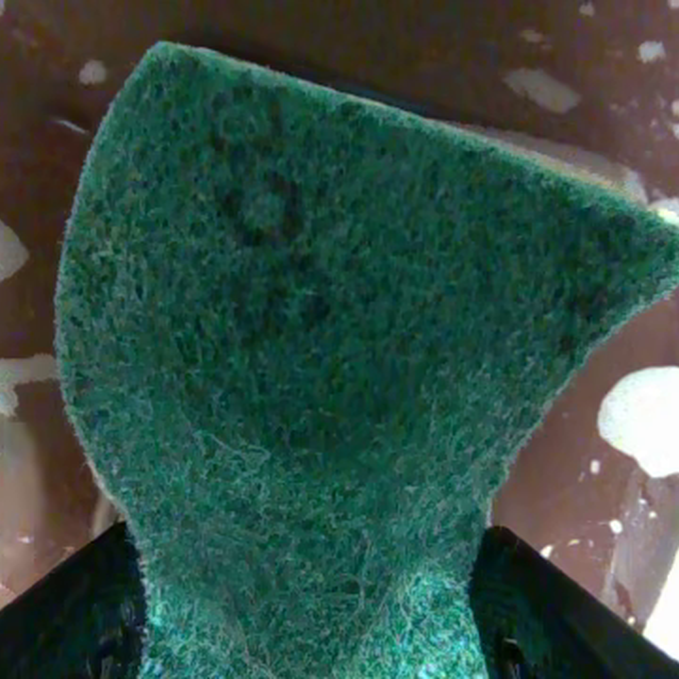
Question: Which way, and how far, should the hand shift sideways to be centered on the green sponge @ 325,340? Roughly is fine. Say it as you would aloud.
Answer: Three millimetres right.

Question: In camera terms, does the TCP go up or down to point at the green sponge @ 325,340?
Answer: Up.

